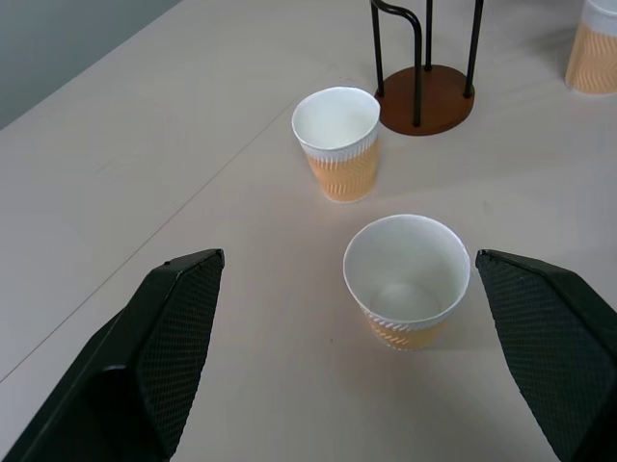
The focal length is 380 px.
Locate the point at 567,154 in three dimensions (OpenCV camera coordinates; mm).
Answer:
(231, -71, 337)

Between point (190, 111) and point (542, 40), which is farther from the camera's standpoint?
point (190, 111)

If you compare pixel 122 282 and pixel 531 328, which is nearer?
pixel 531 328

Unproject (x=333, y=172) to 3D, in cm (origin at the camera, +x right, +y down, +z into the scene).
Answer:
(2.0, -5.1, 32.1)

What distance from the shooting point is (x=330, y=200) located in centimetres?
37.3

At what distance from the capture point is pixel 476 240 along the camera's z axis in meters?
0.315

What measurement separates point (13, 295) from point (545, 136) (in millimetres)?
564

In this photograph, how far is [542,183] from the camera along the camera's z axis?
0.328m

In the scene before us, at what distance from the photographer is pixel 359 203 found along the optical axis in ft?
1.197

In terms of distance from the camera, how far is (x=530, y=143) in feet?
1.156

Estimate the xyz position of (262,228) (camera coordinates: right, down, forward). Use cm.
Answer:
(-4.5, -0.4, 37.4)

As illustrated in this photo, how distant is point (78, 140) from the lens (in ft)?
1.754

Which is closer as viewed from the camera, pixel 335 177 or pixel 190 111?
pixel 335 177

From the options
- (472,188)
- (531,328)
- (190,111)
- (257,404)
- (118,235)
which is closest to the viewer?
(531,328)

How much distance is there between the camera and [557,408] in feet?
0.233

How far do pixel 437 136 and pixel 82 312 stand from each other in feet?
1.295

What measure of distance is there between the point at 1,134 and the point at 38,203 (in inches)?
8.76

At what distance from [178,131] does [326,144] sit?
0.234 m

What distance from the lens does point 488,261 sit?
10.0 cm

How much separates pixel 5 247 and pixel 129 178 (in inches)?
6.66

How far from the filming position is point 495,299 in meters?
0.096

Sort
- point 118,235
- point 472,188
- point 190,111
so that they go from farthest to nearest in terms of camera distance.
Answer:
point 190,111
point 118,235
point 472,188

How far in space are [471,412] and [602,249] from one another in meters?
0.160
